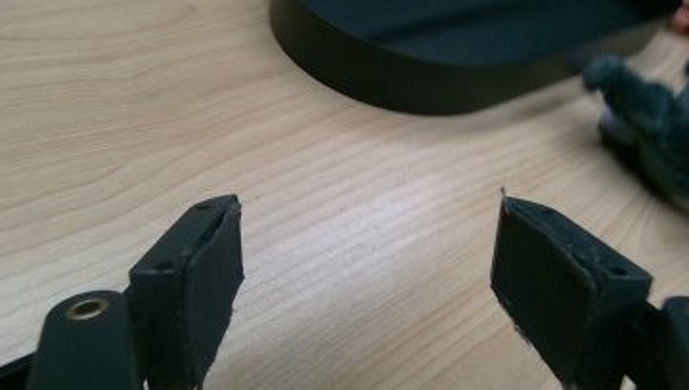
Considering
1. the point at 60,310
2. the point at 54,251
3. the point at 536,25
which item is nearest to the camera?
the point at 60,310

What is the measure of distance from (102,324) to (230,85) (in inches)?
5.82

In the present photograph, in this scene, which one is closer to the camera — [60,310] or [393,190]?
[60,310]

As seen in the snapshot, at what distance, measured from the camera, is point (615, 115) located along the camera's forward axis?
207 mm

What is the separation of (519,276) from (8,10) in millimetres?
242

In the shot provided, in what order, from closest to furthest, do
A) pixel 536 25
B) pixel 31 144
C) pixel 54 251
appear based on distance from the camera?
pixel 54 251
pixel 31 144
pixel 536 25

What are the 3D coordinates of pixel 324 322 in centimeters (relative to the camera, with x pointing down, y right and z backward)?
(4.1, -0.7, -13.3)

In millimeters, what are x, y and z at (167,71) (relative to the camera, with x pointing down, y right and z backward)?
(-56, -81, -186)

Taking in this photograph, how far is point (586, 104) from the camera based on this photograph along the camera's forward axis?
24.0 cm

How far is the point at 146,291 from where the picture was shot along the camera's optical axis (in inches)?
2.61

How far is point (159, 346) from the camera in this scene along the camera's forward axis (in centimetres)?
6.8

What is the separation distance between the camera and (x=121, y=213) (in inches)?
5.50

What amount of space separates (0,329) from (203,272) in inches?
3.26

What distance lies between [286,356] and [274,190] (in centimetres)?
6.3

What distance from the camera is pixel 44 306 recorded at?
0.117m

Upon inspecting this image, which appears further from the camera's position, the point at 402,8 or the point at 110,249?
the point at 402,8

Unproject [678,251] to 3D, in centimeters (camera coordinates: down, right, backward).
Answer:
(2.5, 14.5, -18.4)

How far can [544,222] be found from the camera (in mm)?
84

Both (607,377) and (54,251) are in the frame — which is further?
(54,251)

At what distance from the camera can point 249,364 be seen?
0.120 metres

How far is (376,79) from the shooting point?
0.189 metres

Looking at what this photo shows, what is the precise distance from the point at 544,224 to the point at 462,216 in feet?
0.291

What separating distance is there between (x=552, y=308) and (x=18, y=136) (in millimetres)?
180
